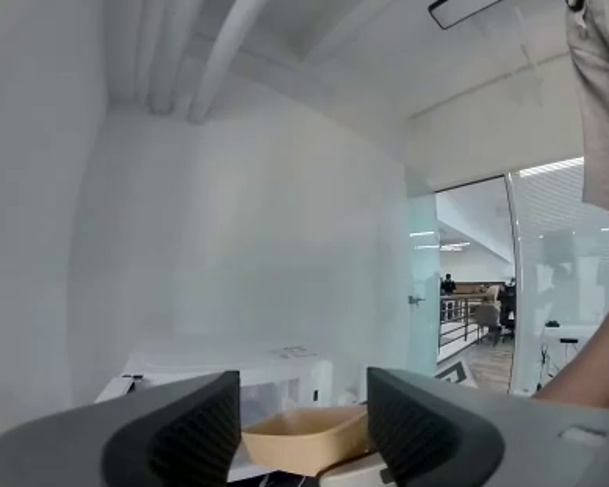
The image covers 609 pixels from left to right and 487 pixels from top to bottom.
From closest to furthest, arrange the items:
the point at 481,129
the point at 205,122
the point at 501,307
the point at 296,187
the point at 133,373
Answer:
the point at 133,373, the point at 205,122, the point at 296,187, the point at 481,129, the point at 501,307

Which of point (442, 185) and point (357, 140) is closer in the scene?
point (357, 140)

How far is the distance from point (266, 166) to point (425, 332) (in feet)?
7.267

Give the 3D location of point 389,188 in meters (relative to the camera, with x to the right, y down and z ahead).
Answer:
(0.808, -0.531, 2.169)

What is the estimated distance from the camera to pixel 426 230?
2.481 meters

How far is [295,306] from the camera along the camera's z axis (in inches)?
56.55

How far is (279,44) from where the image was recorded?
186.2cm

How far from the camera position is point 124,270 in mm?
954

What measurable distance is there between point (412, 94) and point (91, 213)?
3.337m

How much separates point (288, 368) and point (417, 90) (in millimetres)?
3249

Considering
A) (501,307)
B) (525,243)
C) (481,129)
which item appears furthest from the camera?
(501,307)

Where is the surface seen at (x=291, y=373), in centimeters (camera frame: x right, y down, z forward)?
(-2.3, 24.0, 39.8)

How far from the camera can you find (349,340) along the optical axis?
1650 millimetres

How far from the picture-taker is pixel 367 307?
1792mm

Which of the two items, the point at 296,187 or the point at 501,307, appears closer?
the point at 296,187

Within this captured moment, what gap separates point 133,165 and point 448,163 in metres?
3.103

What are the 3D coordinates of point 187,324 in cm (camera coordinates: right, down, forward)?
(-59.4, 40.7, 107.7)

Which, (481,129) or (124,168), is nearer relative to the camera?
(124,168)

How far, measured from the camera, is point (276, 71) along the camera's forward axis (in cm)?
180.3

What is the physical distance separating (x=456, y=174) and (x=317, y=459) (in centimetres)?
311.7

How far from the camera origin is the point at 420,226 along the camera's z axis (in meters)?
2.405

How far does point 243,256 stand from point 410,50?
101.46 inches

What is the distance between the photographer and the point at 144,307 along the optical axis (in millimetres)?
980
